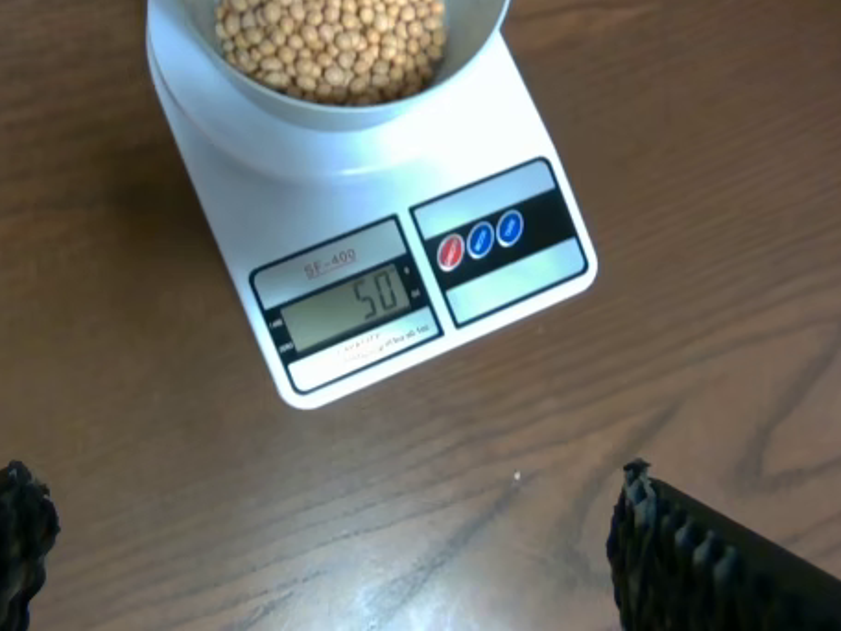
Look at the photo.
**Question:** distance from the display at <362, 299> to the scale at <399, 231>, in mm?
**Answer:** 33 mm

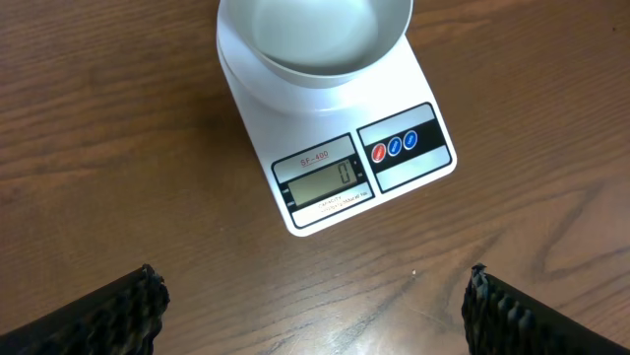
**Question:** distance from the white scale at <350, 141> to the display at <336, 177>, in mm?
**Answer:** 30 mm

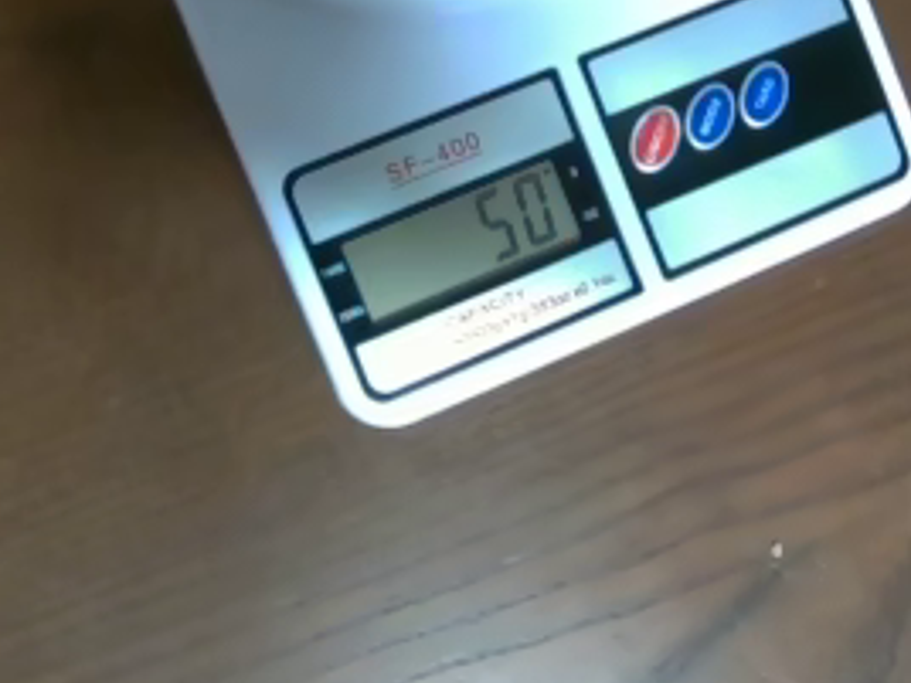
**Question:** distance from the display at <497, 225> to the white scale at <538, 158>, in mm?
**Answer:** 18 mm

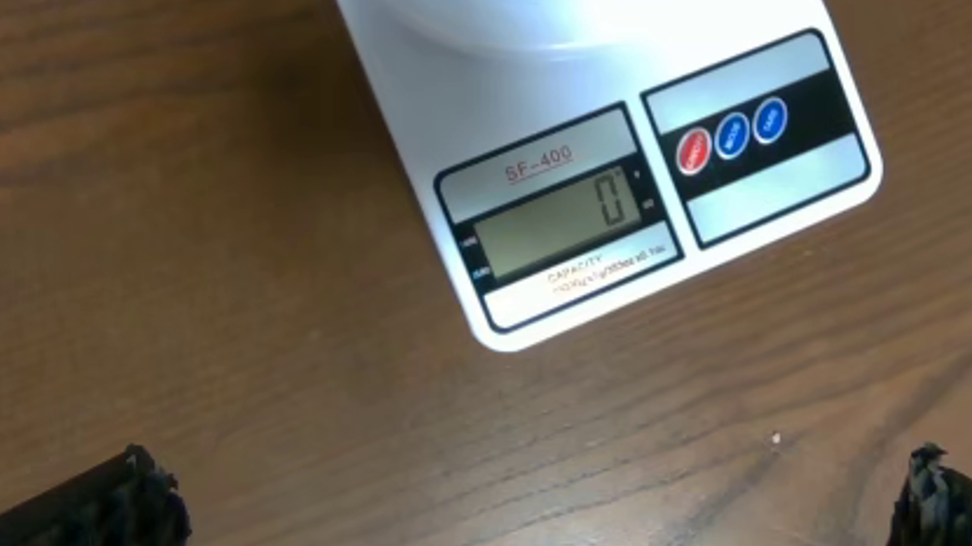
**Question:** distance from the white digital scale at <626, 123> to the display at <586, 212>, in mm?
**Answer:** 32 mm

